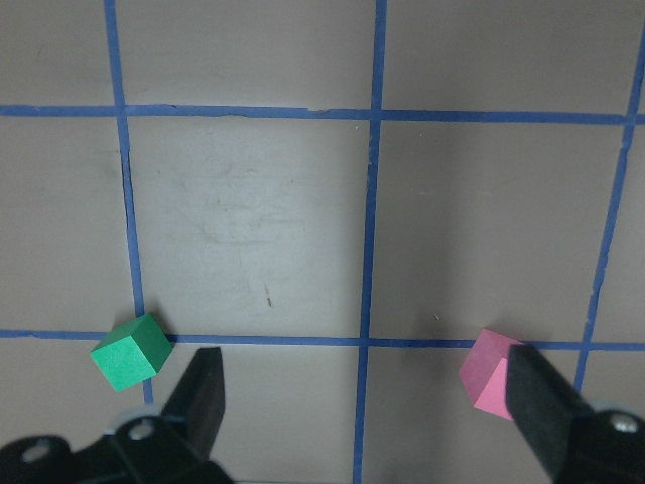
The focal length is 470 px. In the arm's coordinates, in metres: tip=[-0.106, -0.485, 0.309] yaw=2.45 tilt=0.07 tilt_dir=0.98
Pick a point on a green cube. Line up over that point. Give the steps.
Green cube: at (131, 355)
Spot straight below the gripper: (347, 192)
Gap right in the picture ≈ -0.210 m
Gap up in the picture ≈ -0.146 m
Picture right, in the arm's axes = (cos(yaw), sin(yaw)) = (cos(2.45), sin(2.45)) = (-0.770, 0.638)
Picture up, in the arm's axes = (-sin(yaw), cos(yaw)) = (-0.638, -0.770)
Move = gap right * picture right + gap up * picture up = -0.210 * (-0.770, 0.638) + (-0.146) * (-0.638, -0.770) = (0.255, -0.022) m
New position = tip + move = (-0.106, -0.485) + (0.255, -0.022) = (0.149, -0.507) m
Distance to move = sqrt(0.255^2 + (-0.022)^2) = 0.256 m
Lined up already (within 0.02 m)? 0.256 >= 0.02, so no
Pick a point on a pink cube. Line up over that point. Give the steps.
Pink cube: at (482, 372)
Spot straight below the gripper: (347, 192)
Gap right in the picture ≈ 0.133 m
Gap up in the picture ≈ -0.177 m
Picture right, in the arm's axes = (cos(yaw), sin(yaw)) = (cos(2.45), sin(2.45)) = (-0.770, 0.638)
Picture up, in the arm's axes = (-sin(yaw), cos(yaw)) = (-0.638, -0.770)
Move = gap right * picture right + gap up * picture up = 0.133 * (-0.770, 0.638) + (-0.177) * (-0.638, -0.770) = (0.011, 0.221) m
New position = tip + move = (-0.106, -0.485) + (0.011, 0.221) = (-0.095, -0.264) m
Distance to move = sqrt(0.011^2 + 0.221^2) = 0.221 m
Lined up already (within 0.02 m)? 0.221 >= 0.02, so no
